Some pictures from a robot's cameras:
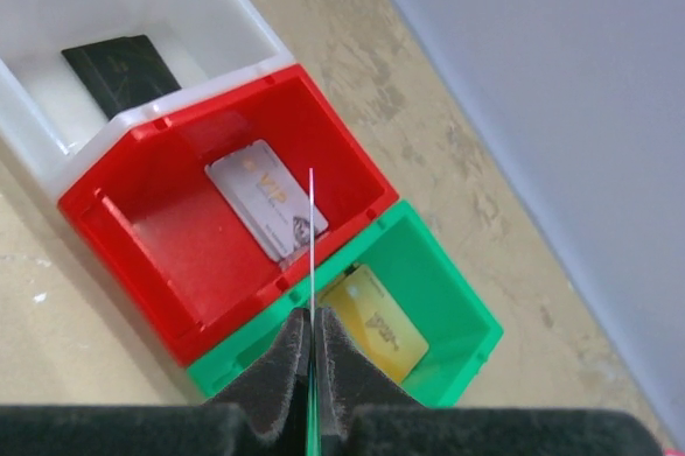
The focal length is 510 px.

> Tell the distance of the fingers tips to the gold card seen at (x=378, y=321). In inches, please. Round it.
10 inches
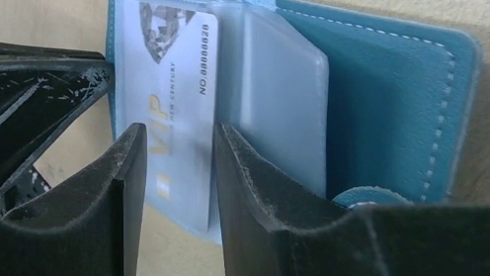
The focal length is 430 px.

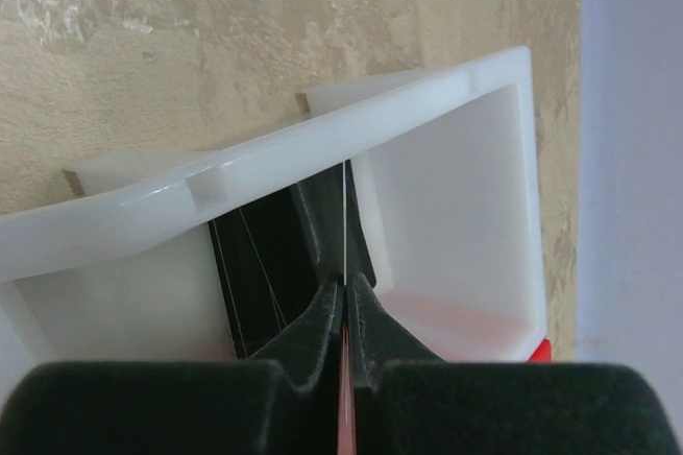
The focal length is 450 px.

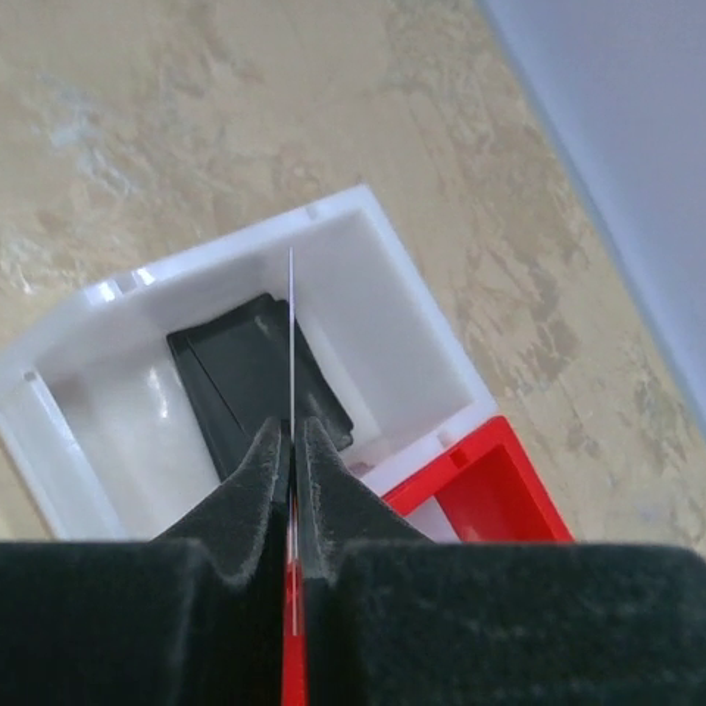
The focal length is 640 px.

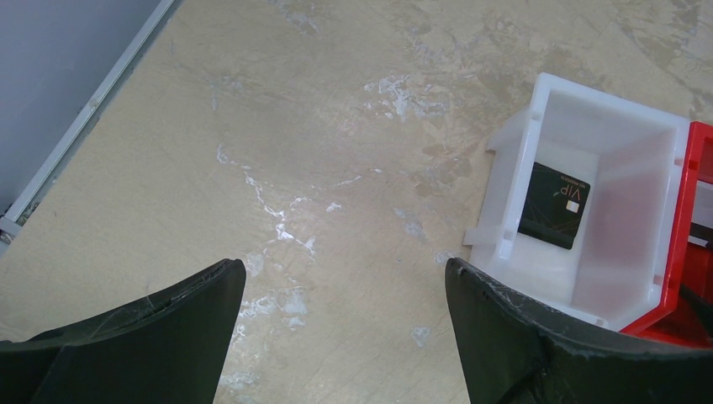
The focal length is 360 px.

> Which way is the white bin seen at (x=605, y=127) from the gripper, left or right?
Right
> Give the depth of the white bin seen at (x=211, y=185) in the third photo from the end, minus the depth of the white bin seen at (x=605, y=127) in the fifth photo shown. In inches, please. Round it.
-8 inches
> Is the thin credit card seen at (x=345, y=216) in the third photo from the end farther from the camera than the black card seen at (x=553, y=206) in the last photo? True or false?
False
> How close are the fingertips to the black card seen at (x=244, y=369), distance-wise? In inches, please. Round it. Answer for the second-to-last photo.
7 inches
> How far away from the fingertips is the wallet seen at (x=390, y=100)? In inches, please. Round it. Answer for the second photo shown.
3 inches
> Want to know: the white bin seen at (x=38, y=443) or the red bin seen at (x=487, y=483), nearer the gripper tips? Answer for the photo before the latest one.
The white bin
